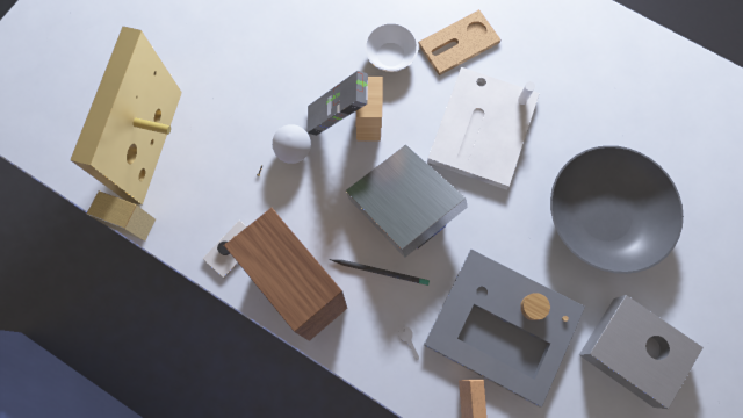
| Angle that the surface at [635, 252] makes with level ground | 38 degrees |
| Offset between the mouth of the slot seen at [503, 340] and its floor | 16 millimeters |
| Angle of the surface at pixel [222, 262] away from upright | 90 degrees |
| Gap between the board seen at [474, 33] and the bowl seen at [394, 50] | 14 millimeters |
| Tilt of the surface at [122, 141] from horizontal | 89 degrees |
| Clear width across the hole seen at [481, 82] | 16 millimeters |
